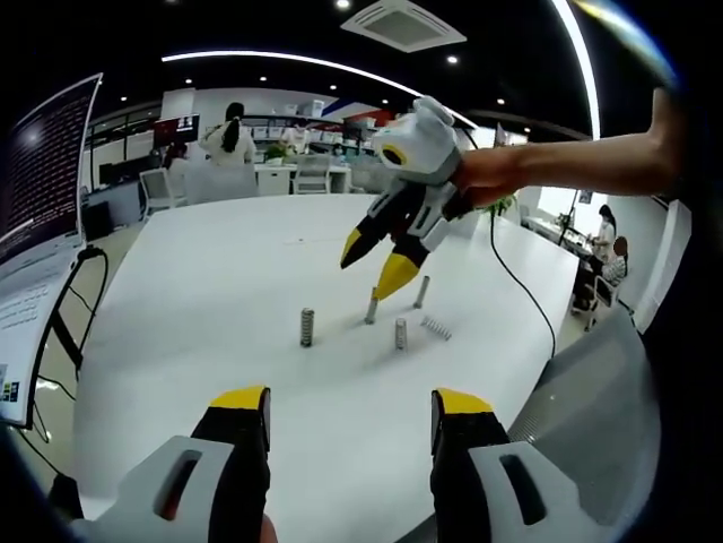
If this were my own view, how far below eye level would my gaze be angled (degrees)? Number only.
27
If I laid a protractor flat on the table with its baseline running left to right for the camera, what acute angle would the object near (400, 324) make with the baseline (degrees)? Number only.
85
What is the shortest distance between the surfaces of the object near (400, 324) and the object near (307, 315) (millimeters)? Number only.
115
